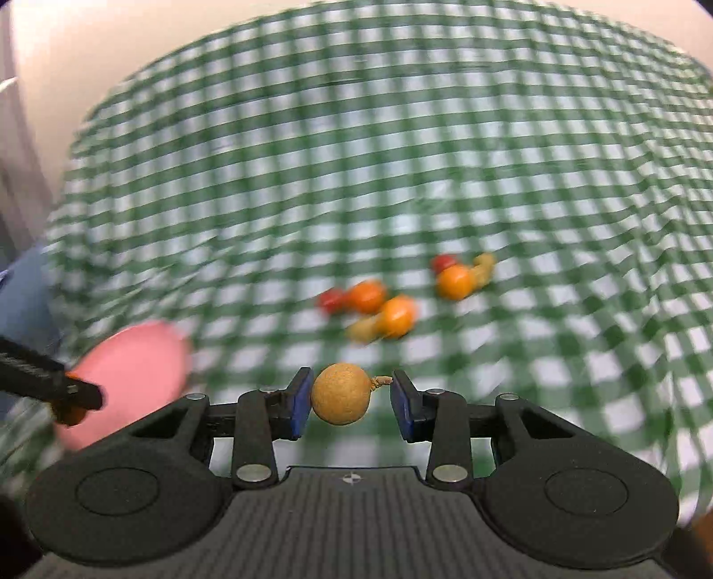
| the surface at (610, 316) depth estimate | 282 millimetres |
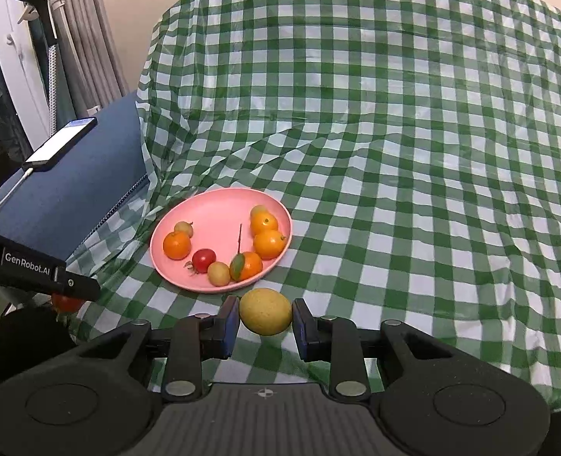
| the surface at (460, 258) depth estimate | 345 millimetres |
